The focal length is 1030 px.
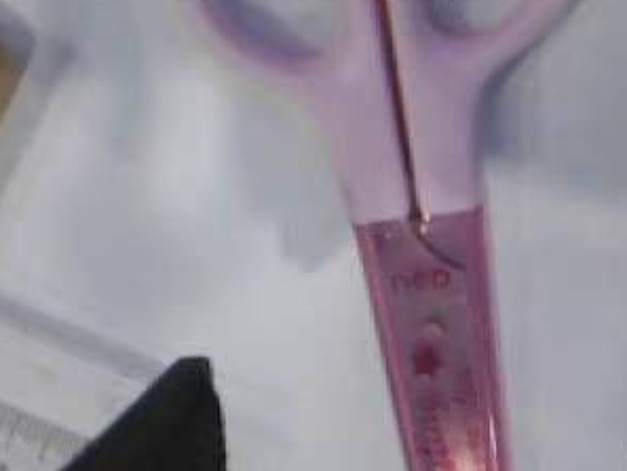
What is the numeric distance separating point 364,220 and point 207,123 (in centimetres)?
2.6

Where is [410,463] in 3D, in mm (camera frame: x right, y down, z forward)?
(15, 35, 161)

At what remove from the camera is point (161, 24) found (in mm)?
144

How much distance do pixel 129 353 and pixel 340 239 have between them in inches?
1.49

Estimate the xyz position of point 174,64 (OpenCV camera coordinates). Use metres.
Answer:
(-0.019, -0.024, 0.146)

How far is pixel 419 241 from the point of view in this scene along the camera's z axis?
0.474 feet

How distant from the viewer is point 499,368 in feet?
0.513

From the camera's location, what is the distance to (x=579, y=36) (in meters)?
0.137

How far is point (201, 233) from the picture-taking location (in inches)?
6.12

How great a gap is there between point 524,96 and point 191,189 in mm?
50

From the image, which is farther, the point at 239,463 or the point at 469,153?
the point at 239,463

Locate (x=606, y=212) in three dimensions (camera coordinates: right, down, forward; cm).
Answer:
(4.2, -0.3, 14.6)

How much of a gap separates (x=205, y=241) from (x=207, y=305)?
10mm

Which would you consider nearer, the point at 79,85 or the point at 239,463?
the point at 79,85

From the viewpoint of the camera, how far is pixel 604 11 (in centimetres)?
13.5

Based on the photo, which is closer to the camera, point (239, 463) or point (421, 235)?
point (421, 235)

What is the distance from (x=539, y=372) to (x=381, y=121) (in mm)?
47

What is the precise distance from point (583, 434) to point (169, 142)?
0.077 meters

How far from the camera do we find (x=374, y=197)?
0.145m

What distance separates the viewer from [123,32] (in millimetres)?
145

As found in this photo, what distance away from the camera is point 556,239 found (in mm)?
149
